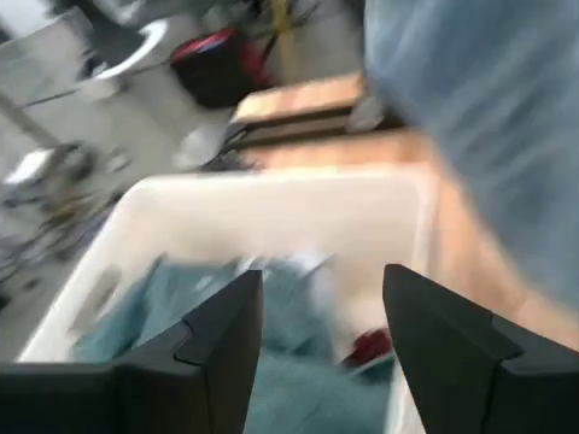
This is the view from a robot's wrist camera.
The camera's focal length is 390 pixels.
Guess how far the surface at [147, 115] is from the lens. [m] Digits only.
=> 3.09
Identify the one closer to the camera: the surface at [44, 257] or the surface at [132, 140].
=> surface at [44, 257]
In three-dimensional space, how far apart are the surface at [293, 409] and the surface at [461, 391]? [m] Digits only.
=> 0.26
Find the distance between the surface at [351, 183] and the camera. [m] Digits only.
=> 0.35
The surface at [196, 91] vs the surface at [293, 409], which is nearer the lens?
=> surface at [293, 409]
